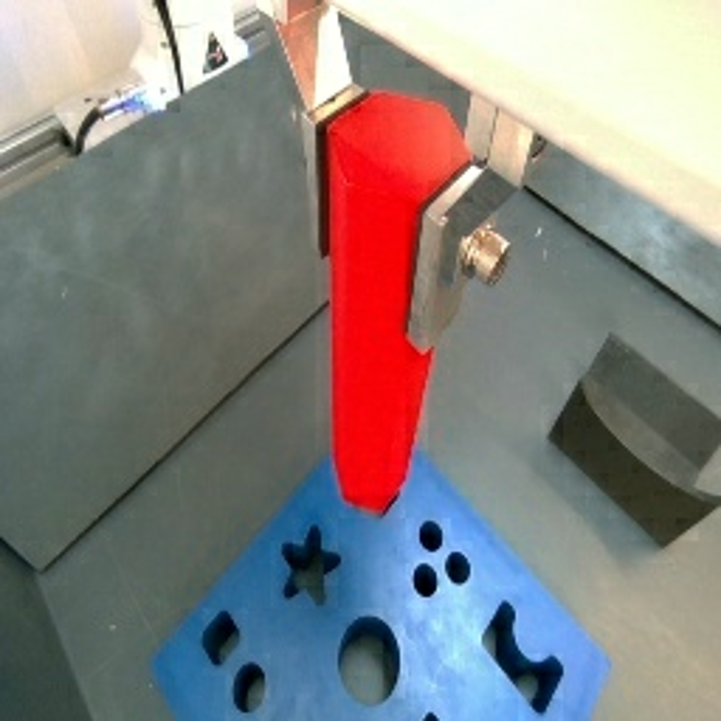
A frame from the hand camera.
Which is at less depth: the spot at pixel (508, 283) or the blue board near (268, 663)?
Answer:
The blue board near (268, 663).
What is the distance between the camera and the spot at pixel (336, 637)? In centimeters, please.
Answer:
Approx. 31.1 cm.
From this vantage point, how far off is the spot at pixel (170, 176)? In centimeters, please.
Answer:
Approx. 40.9 cm.
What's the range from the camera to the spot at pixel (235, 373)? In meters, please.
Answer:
Approx. 0.457 m.
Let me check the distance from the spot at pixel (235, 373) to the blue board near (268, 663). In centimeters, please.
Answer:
Approx. 22.3 cm.
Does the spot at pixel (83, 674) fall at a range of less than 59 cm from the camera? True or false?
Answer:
True.
